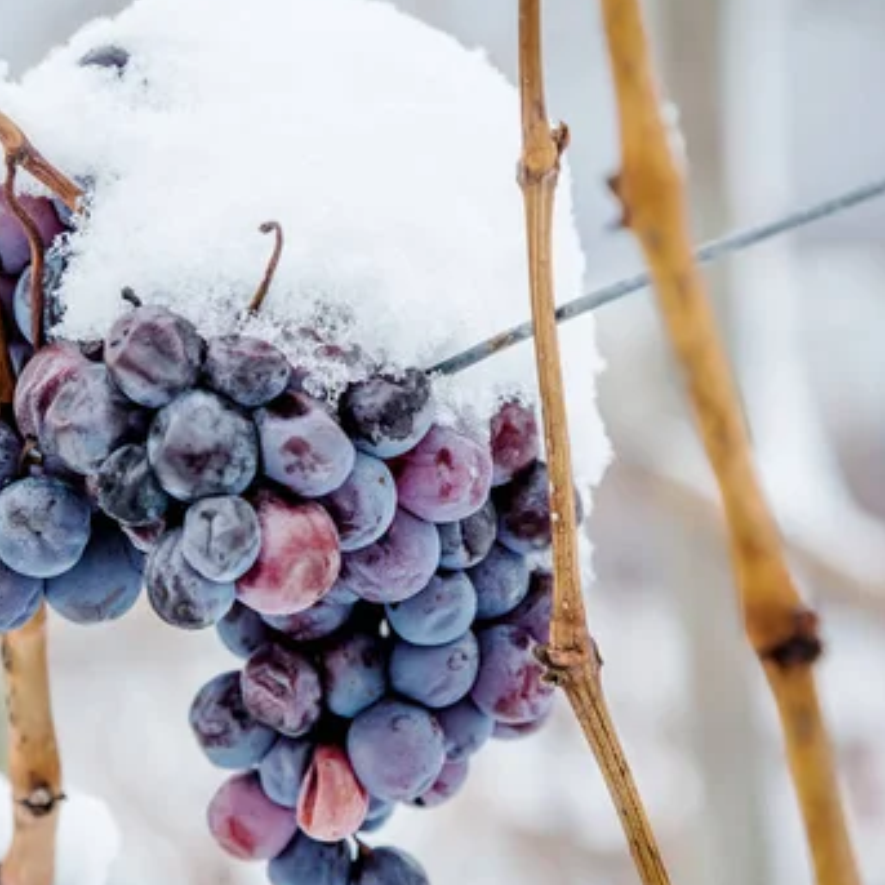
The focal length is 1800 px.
Question: Check the length of the frozen grape at (290, 556).
Answer: 0.014 m

Question: Estimate depth: the frozen grape at (290, 556).
Options: 0.077 m | 0.219 m | 0.130 m | 0.369 m
Answer: 0.219 m

